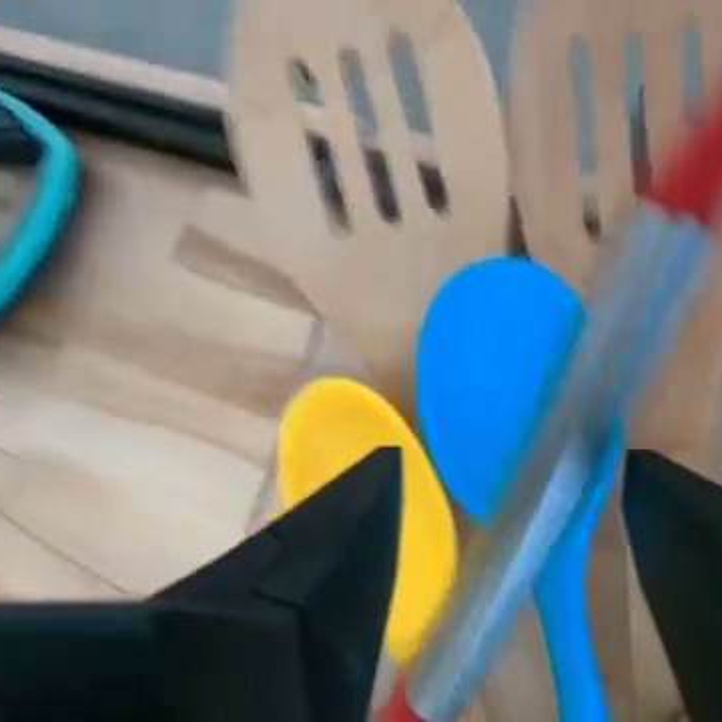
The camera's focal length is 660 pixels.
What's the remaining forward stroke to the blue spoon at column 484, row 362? Around 42mm forward.
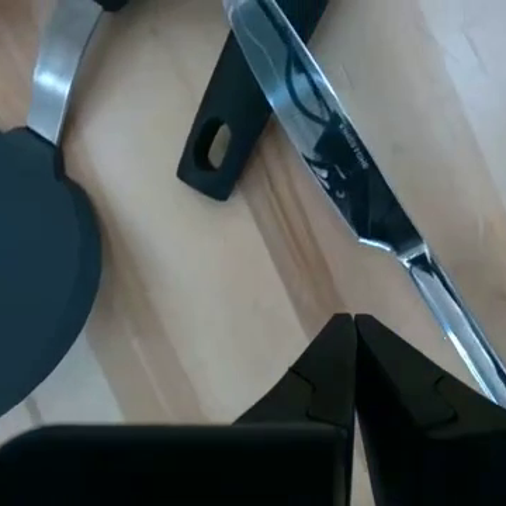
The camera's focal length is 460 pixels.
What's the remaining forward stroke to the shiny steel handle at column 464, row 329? Around 55mm forward.
